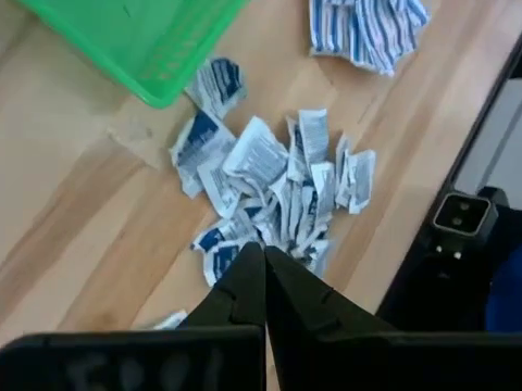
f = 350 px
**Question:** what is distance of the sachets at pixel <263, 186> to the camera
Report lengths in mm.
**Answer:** about 252 millimetres

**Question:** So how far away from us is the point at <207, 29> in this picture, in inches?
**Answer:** about 6.8 inches

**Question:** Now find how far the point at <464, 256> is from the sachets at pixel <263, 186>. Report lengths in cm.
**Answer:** about 25.2 centimetres

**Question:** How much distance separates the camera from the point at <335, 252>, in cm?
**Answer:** about 32.2 centimetres

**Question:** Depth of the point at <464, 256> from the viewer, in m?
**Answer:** about 0.377 metres

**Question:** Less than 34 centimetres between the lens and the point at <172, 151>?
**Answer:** yep

